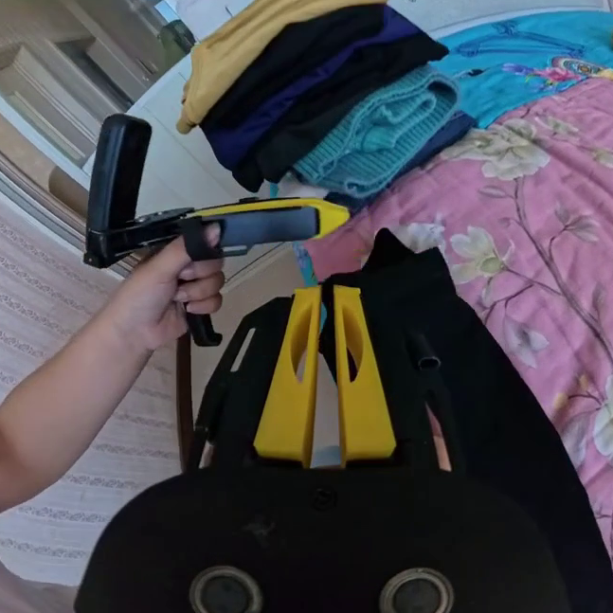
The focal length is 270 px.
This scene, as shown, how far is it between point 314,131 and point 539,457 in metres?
0.425

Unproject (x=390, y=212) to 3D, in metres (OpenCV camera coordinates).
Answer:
(0.117, -0.131, 0.346)

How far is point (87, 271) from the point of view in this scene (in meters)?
1.074

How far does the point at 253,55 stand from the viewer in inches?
8.45

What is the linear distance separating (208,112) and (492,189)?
38.5 cm

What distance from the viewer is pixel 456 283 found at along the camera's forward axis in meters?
0.260

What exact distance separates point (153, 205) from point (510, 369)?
51.72 inches

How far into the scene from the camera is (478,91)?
0.380 meters

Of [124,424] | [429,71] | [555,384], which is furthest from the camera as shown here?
[124,424]

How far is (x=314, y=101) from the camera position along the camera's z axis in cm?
27.1

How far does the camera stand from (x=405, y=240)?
31.6 cm

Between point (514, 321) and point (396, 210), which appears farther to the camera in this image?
point (396, 210)

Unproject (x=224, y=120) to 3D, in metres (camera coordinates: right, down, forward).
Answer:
(-0.114, -0.242, 0.292)

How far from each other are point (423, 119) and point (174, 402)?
1405 millimetres

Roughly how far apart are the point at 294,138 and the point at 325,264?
0.183 m

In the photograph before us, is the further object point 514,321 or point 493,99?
point 493,99

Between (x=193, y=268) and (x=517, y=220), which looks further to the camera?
(x=517, y=220)

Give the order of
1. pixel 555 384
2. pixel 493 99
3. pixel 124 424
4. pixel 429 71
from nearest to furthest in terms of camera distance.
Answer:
pixel 555 384 < pixel 429 71 < pixel 493 99 < pixel 124 424

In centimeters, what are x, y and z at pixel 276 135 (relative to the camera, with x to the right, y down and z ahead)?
(-4.4, -22.2, 30.6)

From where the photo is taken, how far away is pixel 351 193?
30.0 cm

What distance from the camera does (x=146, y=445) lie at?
2.998 feet

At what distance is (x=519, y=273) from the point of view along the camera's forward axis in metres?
0.225

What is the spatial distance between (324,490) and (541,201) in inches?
15.10
